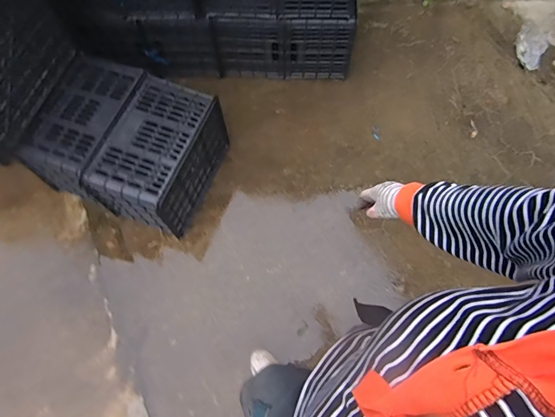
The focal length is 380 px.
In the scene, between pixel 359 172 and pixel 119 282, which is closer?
pixel 119 282

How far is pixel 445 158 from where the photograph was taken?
1.59 meters

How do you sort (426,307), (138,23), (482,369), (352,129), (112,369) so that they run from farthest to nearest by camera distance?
(352,129), (138,23), (112,369), (426,307), (482,369)

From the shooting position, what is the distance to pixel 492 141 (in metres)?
1.58

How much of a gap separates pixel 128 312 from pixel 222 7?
1184mm

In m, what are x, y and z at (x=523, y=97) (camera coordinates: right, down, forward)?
(1.058, -0.476, 1.620)

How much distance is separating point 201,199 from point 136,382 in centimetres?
68.7

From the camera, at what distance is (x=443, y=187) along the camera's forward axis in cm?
55.3

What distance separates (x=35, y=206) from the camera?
4.938 feet

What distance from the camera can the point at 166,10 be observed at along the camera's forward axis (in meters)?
1.41

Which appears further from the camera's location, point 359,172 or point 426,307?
point 359,172

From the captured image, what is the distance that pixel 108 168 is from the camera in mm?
1230

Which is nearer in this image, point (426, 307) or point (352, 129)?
point (426, 307)

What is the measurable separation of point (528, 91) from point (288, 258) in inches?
50.10

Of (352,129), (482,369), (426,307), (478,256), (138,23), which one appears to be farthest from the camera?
(352,129)

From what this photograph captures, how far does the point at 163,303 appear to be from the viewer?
1.36 m

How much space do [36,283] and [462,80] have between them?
6.327ft

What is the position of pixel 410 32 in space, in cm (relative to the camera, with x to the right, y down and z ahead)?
(62.8, -83.2, 177.7)

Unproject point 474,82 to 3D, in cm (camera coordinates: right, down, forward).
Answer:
(87.0, -55.5, 166.3)

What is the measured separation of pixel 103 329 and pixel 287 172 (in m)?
0.91

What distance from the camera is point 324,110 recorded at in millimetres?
1691

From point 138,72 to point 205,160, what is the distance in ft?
1.29

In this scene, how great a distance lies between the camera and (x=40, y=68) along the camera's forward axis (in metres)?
1.26
